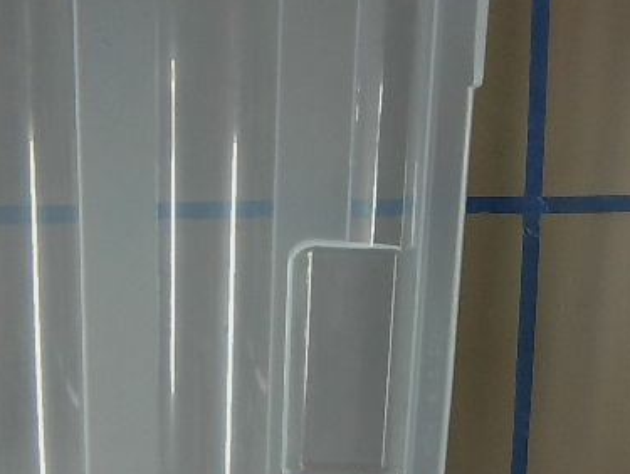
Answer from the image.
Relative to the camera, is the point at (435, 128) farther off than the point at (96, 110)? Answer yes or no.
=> no
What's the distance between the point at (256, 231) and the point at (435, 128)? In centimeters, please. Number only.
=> 21.2
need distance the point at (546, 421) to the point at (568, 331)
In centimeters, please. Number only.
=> 5.8
